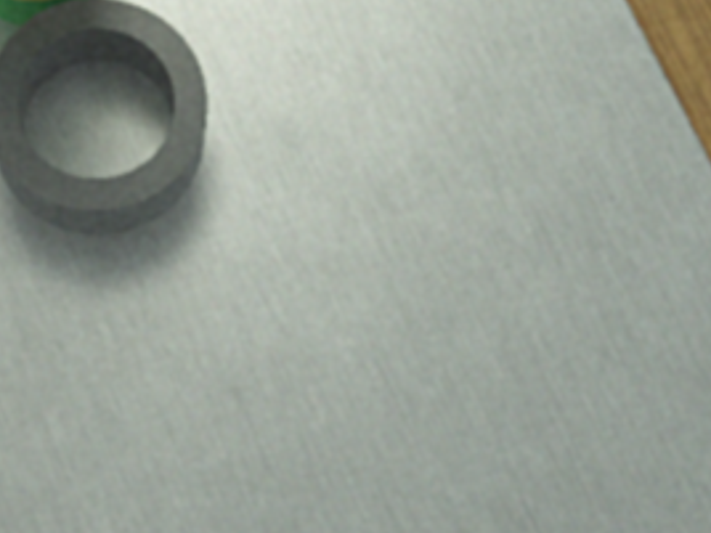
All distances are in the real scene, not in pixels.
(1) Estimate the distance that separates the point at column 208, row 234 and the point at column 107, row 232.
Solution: I'd say 5.0 cm.
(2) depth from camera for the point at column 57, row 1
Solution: It's about 101.7 cm away.
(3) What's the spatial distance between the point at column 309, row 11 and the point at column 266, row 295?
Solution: That's roughly 15.0 cm.
